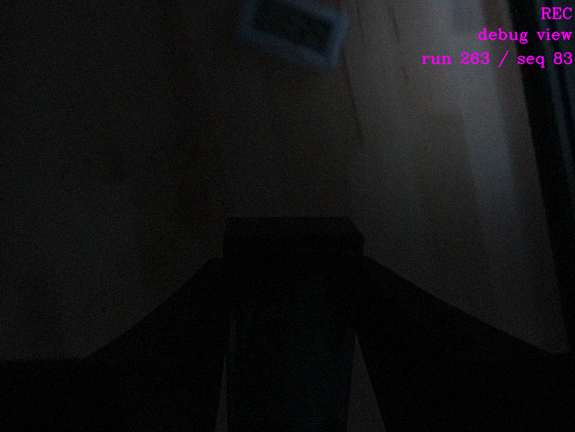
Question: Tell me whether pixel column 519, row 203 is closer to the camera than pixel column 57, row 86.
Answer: no

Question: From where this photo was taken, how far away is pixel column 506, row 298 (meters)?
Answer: 0.269 meters

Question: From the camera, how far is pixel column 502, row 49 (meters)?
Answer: 0.279 meters

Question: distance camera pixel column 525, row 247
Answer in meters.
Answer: 0.275 meters

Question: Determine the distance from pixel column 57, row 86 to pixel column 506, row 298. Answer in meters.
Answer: 0.306 meters

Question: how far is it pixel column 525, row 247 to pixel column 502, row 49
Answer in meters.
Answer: 0.137 meters

